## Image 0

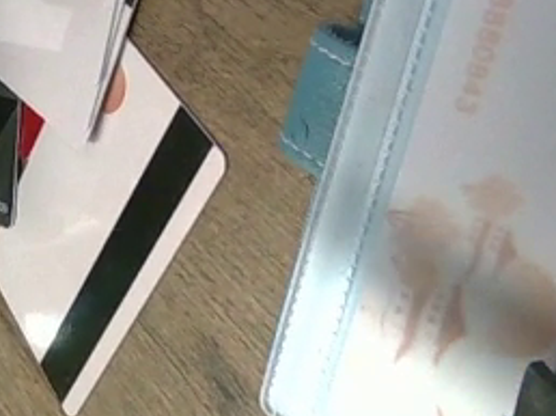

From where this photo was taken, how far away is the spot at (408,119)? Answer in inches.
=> ~4.4 inches
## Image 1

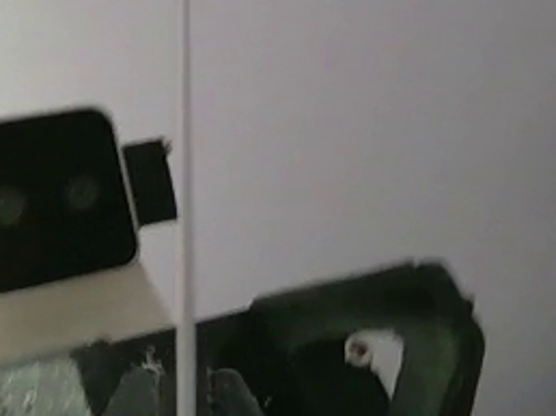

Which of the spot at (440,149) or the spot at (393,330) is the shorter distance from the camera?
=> The spot at (393,330)
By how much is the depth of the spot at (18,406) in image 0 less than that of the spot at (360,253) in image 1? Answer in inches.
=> 21.0 inches
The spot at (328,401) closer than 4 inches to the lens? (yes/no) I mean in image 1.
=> No
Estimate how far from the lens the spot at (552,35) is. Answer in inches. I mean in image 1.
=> ~30.4 inches
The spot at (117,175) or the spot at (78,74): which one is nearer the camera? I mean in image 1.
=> The spot at (117,175)
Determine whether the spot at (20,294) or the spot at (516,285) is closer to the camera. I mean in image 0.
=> The spot at (516,285)
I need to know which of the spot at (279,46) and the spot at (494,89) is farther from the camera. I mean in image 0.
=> The spot at (279,46)
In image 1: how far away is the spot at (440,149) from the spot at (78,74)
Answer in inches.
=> ~12.9 inches
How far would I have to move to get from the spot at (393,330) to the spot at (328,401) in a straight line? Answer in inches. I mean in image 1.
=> ~1.6 inches
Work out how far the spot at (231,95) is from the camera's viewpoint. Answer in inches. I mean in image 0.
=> ~6.4 inches
